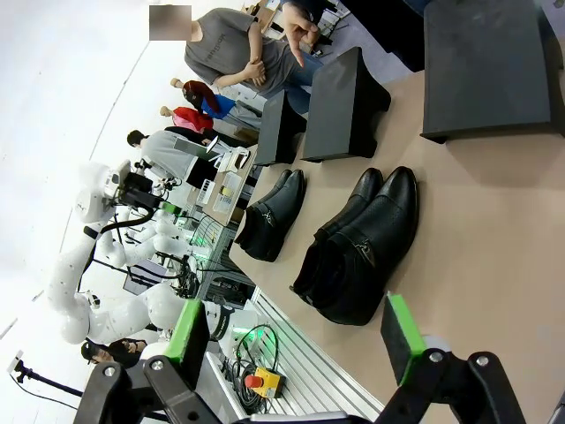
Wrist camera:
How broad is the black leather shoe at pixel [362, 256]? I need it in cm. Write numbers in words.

Ten centimetres

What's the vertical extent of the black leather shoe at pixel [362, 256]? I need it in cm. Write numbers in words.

Nine centimetres

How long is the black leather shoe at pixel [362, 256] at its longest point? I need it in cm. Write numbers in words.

Twenty-seven centimetres

